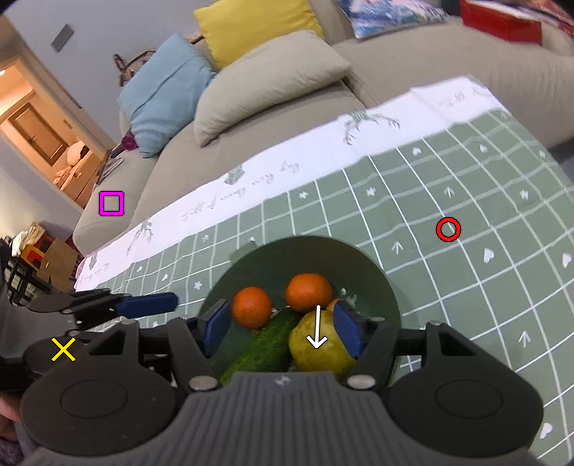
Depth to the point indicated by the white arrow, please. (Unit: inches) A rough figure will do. The camera is 8 inches from the point indicated by the white arrow.
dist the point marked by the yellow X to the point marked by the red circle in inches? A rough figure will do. My estimate is 14 inches.
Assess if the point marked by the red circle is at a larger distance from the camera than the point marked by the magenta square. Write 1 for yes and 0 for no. 0
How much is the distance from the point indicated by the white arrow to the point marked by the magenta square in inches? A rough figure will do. 34 inches or so.
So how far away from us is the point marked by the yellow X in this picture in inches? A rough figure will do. The depth is 4 inches.
